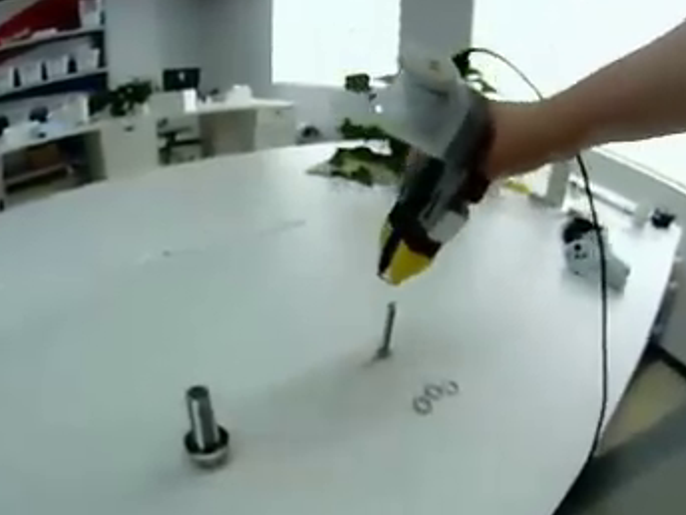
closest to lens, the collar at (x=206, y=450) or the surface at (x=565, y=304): the collar at (x=206, y=450)
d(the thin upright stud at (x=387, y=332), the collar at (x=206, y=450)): 0.23 meters
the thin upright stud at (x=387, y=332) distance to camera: 0.44 meters
